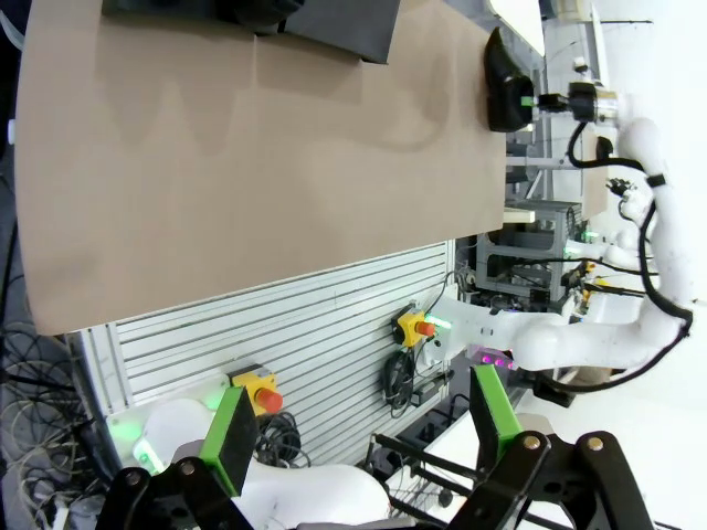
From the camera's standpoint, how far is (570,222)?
8.106ft

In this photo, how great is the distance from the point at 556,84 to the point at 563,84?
0.284 feet

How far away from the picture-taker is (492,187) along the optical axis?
1098 millimetres

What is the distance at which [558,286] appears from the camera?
7.850ft

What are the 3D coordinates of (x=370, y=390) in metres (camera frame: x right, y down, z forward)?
(0.039, 0.317, 1.037)

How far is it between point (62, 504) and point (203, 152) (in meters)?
1.400

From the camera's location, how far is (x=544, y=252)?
8.275 feet

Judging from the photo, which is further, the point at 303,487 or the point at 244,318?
the point at 244,318

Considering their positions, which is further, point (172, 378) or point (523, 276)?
point (523, 276)

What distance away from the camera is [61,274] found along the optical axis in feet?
1.178

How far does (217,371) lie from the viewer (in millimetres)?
685

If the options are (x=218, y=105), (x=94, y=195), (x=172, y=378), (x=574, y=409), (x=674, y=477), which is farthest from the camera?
(x=574, y=409)

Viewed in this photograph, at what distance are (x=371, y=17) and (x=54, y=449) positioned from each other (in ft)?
5.073

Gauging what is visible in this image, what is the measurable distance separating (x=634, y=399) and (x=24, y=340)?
4.939 metres

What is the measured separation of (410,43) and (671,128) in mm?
3616

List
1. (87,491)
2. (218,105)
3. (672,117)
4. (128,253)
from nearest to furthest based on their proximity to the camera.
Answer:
(128,253) → (218,105) → (87,491) → (672,117)

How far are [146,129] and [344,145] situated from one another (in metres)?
0.333

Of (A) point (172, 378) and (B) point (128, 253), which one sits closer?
(B) point (128, 253)

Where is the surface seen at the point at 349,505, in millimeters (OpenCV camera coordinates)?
(-7, 270, 410)

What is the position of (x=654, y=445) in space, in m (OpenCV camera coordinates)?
(2.819, 1.650, 2.786)

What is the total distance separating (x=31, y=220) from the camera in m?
0.324

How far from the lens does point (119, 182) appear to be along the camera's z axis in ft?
1.299

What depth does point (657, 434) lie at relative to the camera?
114.21 inches
